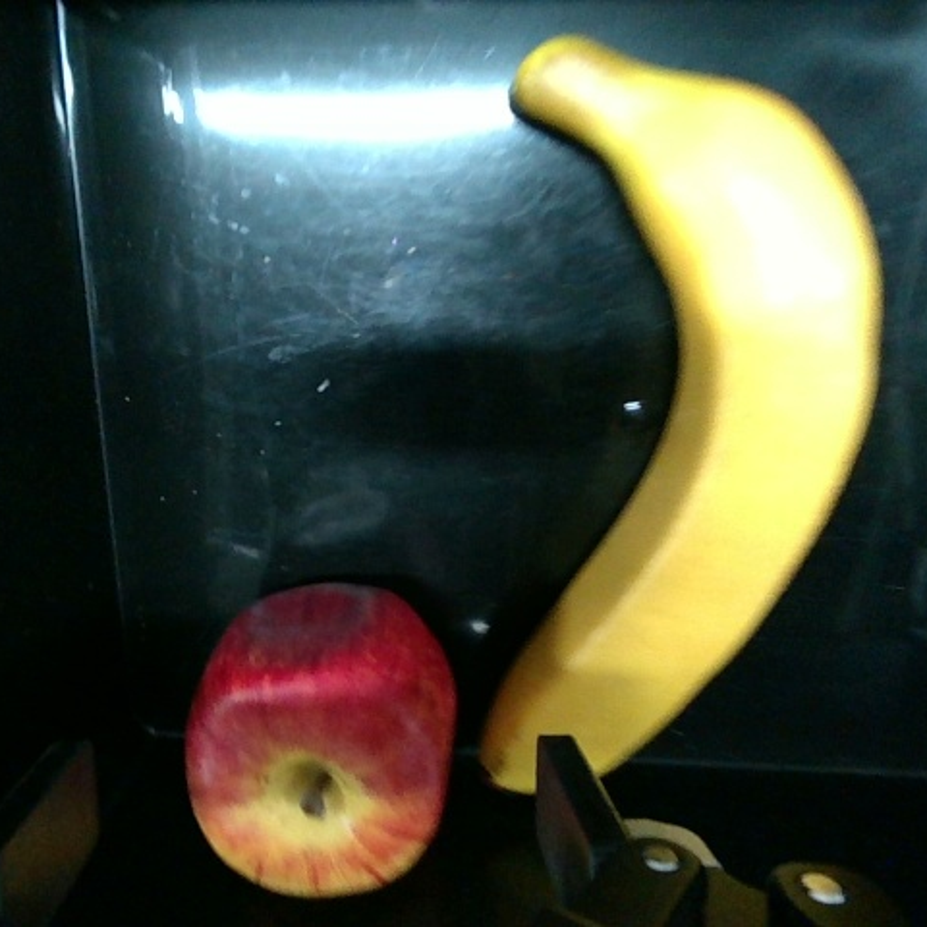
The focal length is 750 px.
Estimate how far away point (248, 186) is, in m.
0.190
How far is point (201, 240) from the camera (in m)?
0.195
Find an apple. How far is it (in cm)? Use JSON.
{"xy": [319, 734], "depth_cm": 16.6}
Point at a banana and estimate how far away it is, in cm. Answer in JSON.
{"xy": [729, 445], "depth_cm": 16.6}
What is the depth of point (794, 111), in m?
0.174
